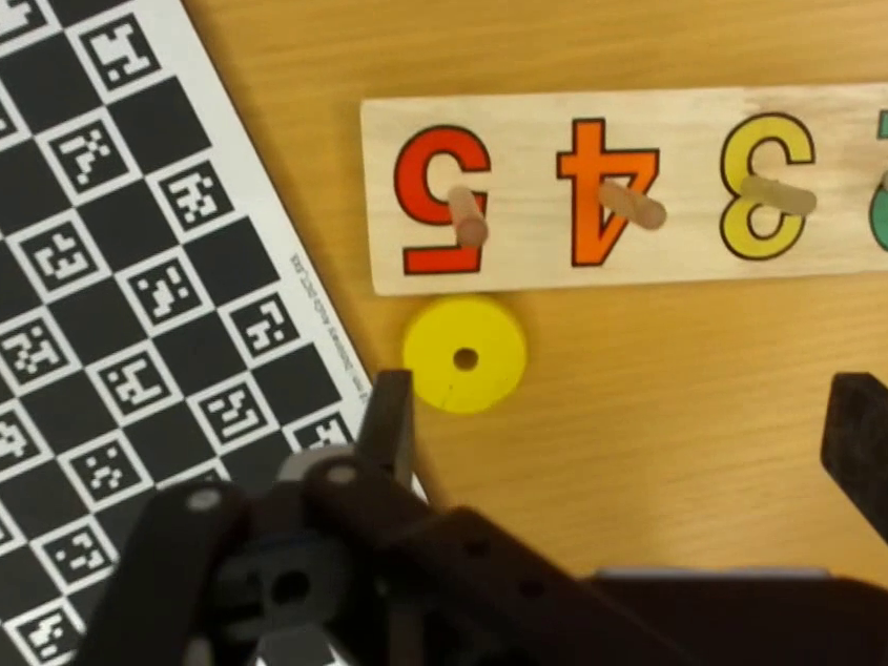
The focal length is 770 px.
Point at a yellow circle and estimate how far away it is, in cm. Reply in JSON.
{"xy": [474, 326], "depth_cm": 22.3}
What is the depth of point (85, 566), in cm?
22.9
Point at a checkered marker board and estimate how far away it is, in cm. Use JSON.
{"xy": [33, 255], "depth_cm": 20.7}
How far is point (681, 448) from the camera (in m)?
0.251
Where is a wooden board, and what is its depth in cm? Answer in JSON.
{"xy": [537, 263], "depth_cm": 21.7}
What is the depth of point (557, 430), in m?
0.245
